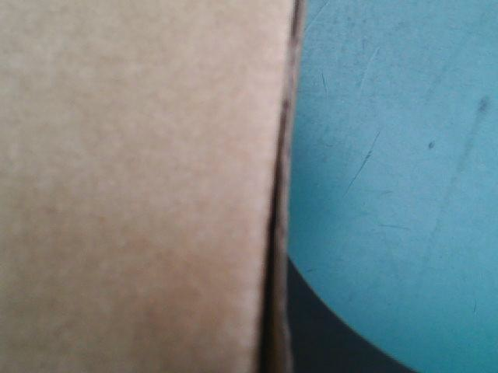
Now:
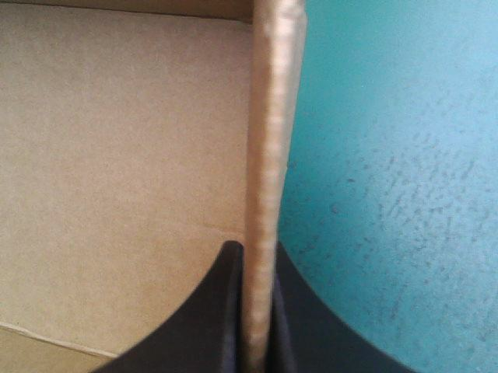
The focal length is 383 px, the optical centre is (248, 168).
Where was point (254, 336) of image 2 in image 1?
moved
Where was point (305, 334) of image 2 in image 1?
on the gripper
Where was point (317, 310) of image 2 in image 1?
on the gripper
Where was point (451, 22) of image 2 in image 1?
out of view
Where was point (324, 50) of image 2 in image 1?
out of view
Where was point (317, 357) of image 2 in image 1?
on the gripper
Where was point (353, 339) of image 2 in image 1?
on the gripper
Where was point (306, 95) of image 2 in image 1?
out of view
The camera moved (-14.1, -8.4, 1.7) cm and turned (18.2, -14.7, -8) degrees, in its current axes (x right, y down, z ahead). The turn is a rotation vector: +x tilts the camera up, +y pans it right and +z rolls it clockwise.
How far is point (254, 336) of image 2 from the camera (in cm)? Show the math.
In image 1: it moved, so can't triangulate
Depth ≈ 8.8 cm
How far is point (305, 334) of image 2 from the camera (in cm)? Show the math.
In image 1: it moves with the camera, so can't triangulate
Depth ≈ 7.1 cm
